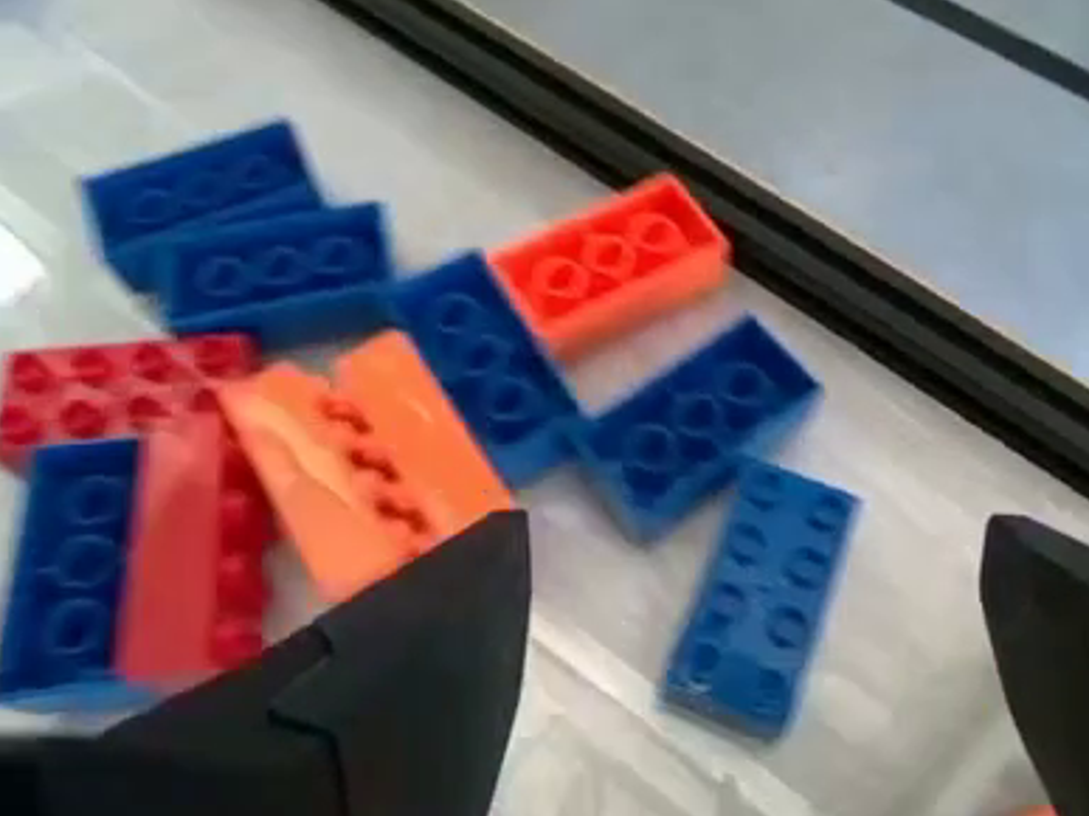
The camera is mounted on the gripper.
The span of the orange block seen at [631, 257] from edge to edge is 1.5 inches.
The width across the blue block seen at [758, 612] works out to 1.2 inches.
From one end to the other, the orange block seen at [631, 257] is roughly 2.5 inches.
